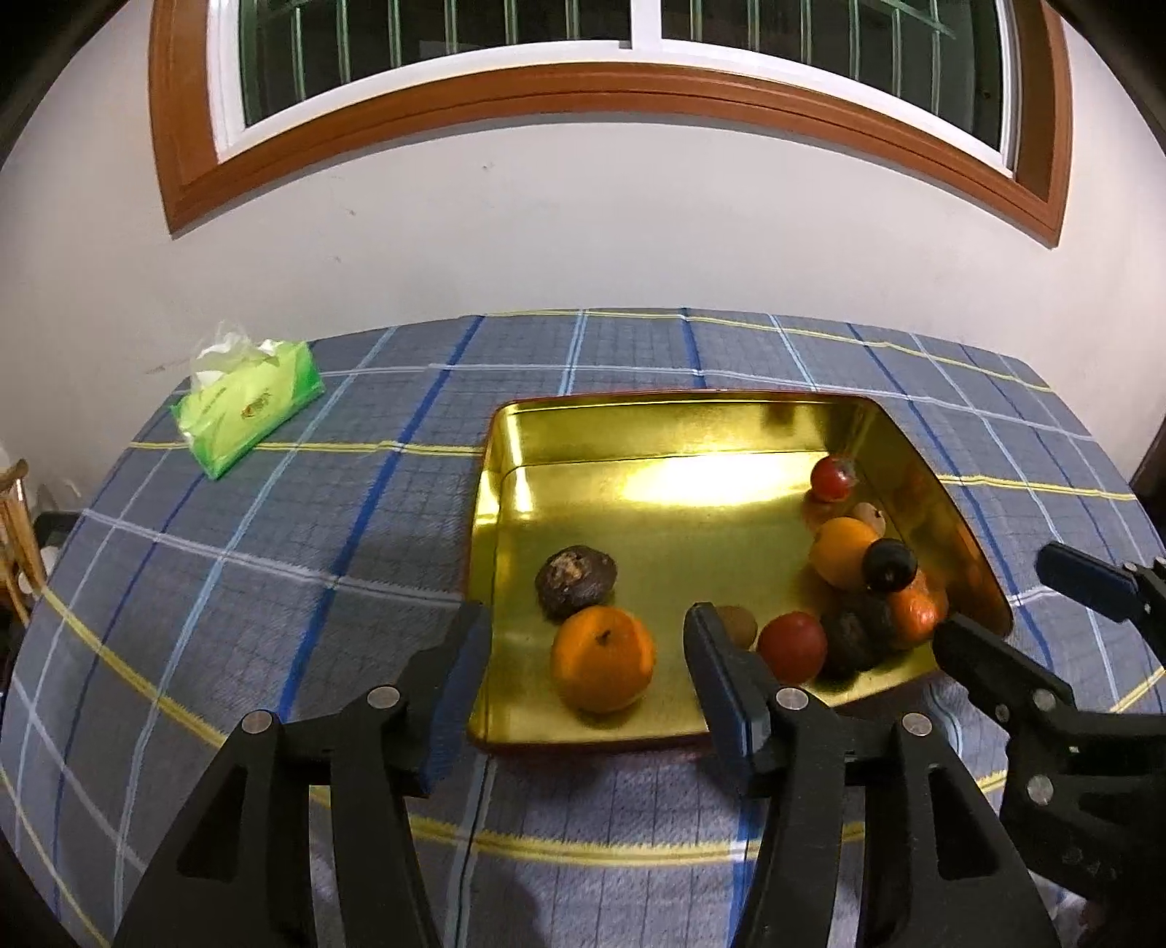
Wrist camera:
Query: Any idea how wide the orange near 601,653 is?
Result: 3.9 centimeters
Query: The gold tin tray and the red round fruit near 791,643: which of them is farther from the lens?
Result: the gold tin tray
